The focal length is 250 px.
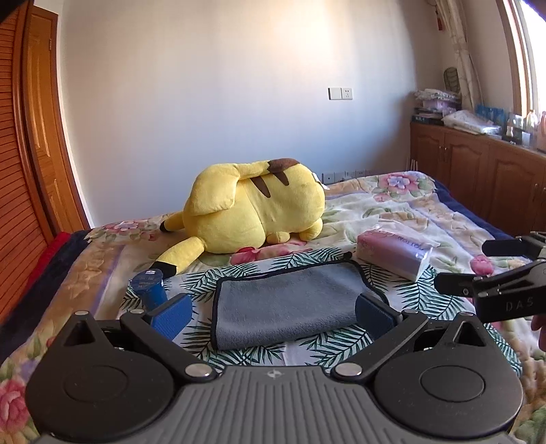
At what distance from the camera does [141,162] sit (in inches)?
57.72

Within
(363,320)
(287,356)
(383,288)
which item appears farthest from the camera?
(383,288)

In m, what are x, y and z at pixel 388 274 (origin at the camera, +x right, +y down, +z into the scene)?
(0.236, 0.079, 0.491)

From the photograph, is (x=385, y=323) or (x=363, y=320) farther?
(x=363, y=320)

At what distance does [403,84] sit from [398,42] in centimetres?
34.6

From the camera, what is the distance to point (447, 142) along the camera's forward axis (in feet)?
4.215

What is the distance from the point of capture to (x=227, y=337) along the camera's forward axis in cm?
36.0

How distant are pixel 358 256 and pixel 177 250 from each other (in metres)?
0.419

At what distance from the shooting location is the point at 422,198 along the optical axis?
84.8 centimetres

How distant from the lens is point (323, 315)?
39.3 cm

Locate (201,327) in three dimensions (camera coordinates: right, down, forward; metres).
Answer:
(-0.129, 0.159, 0.412)

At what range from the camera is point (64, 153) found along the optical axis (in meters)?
1.218

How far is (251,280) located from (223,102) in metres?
1.309

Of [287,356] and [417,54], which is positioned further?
[417,54]

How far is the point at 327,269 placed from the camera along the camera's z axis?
0.513 meters

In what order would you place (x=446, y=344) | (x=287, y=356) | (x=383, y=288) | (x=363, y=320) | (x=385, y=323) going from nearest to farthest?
(x=446, y=344) → (x=385, y=323) → (x=363, y=320) → (x=287, y=356) → (x=383, y=288)

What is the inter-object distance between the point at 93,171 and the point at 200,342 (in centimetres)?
166.8

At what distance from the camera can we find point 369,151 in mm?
1681

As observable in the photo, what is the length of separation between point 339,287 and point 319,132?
4.538 ft

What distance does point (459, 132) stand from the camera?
1.144 meters

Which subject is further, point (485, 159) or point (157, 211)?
point (157, 211)

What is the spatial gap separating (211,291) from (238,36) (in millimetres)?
1527

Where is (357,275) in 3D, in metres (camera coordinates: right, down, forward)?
(0.162, 0.077, 0.482)
